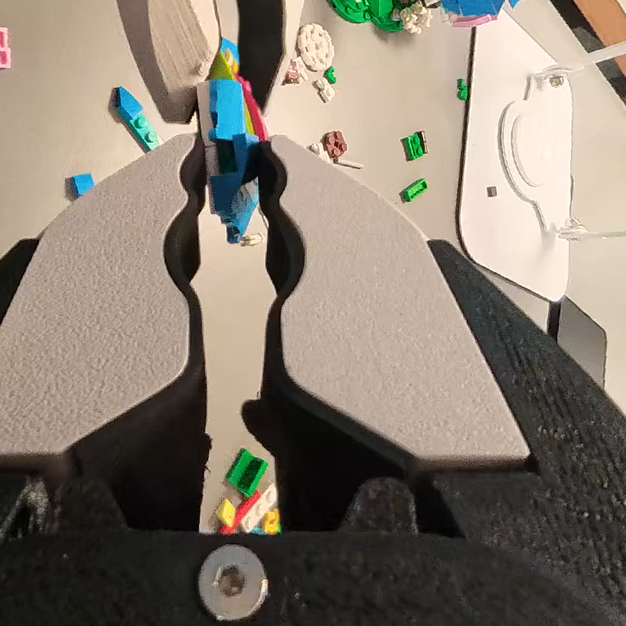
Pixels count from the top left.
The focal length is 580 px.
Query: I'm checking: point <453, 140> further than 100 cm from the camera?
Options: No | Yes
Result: No
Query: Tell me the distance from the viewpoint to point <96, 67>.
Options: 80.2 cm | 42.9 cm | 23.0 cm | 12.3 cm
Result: 23.0 cm
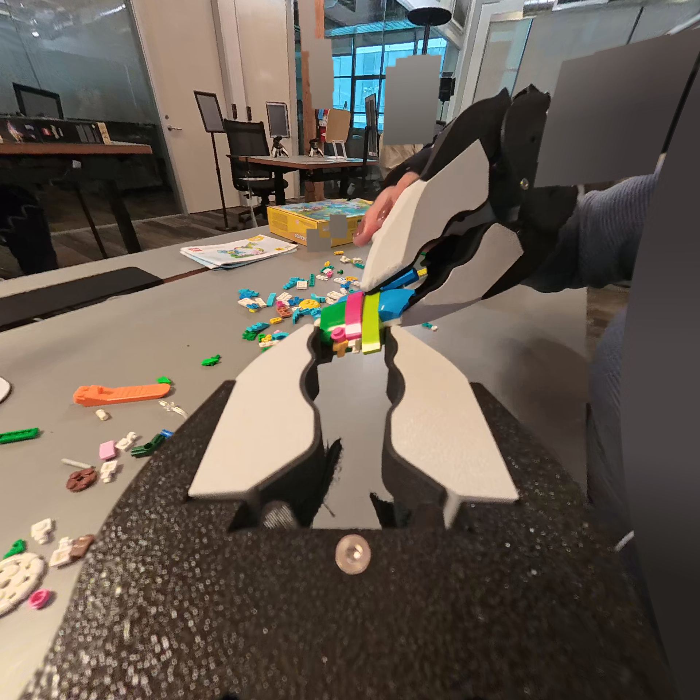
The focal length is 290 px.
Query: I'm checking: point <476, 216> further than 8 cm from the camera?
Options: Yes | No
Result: Yes
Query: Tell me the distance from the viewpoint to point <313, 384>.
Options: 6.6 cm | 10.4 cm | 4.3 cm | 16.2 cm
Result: 10.4 cm
